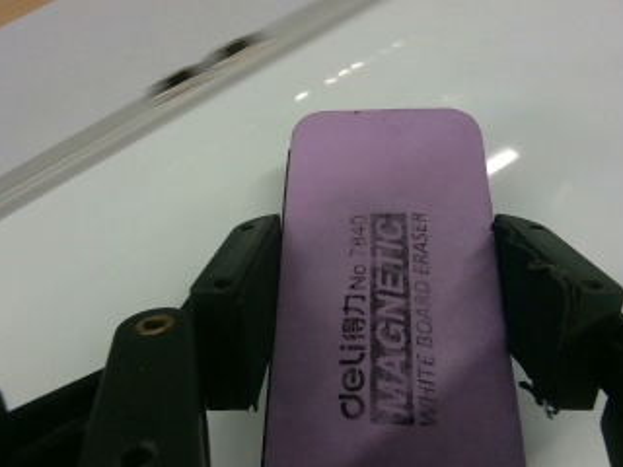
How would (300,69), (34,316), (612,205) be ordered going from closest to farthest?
(612,205)
(34,316)
(300,69)

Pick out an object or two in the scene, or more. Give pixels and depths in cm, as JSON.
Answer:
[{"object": "purple magnetic eraser", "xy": [382, 283], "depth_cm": 8.5}]

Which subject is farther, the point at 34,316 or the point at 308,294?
the point at 34,316

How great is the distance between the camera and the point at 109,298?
142mm

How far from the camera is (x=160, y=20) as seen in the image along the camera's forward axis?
206 mm

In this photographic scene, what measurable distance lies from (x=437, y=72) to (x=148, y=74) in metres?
0.123

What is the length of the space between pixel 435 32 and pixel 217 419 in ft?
0.507

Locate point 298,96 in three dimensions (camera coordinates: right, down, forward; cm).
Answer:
(-0.4, -5.2, 16.1)

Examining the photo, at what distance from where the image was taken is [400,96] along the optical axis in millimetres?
152

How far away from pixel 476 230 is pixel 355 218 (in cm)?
2.6

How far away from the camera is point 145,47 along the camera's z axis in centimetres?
19.8

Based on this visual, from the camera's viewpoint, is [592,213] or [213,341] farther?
[592,213]

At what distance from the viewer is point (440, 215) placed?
0.090 m

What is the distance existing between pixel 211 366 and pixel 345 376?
0.024m

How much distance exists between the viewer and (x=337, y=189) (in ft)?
0.315

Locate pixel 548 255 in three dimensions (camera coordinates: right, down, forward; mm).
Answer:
(42, 4, 71)

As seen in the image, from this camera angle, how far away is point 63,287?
0.147 meters

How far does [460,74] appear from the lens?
15.1 cm
